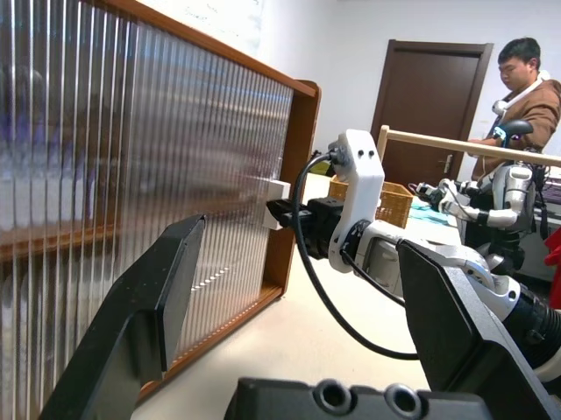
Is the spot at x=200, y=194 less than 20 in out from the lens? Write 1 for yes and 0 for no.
1
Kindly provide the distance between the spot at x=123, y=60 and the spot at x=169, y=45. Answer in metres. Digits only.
0.043
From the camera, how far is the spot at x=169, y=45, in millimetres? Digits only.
245
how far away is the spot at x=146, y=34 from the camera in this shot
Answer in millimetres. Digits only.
227
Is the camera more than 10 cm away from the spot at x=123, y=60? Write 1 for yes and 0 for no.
1
